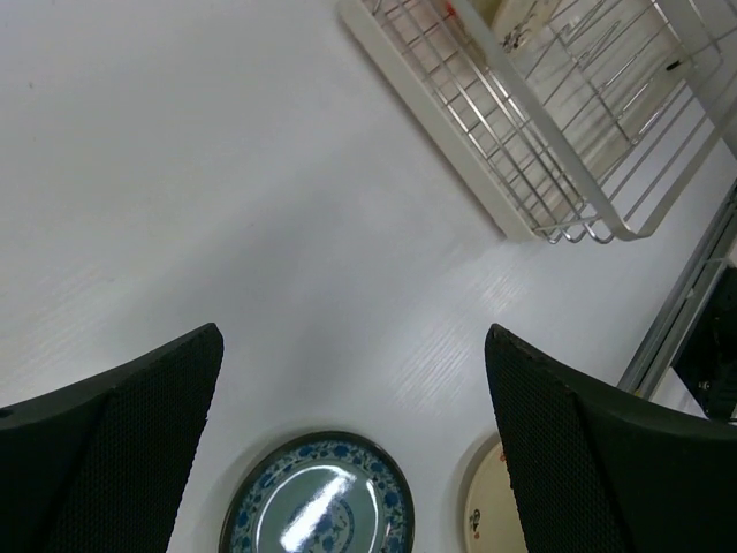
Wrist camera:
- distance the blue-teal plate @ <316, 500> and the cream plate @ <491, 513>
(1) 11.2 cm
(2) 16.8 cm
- (2) 16.8 cm
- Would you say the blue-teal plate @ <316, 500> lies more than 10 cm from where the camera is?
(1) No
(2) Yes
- (2) Yes
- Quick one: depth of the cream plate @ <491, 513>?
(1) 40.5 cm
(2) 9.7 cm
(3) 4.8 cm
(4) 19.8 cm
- (1) 40.5 cm
